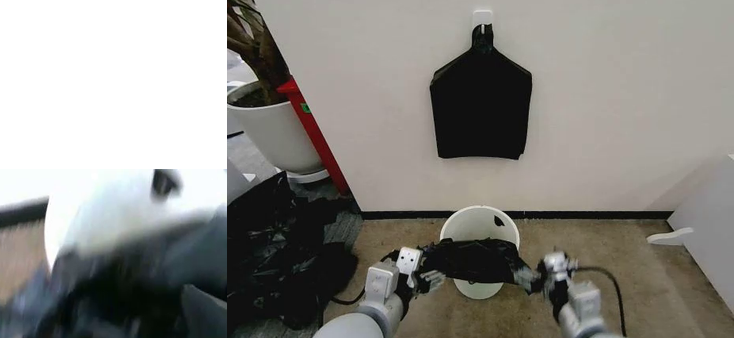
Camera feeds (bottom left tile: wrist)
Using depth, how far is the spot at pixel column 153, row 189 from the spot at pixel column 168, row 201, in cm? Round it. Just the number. 3
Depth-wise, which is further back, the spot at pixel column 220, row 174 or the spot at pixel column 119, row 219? spot at pixel column 119, row 219
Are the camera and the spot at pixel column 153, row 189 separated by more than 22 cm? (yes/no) Yes.
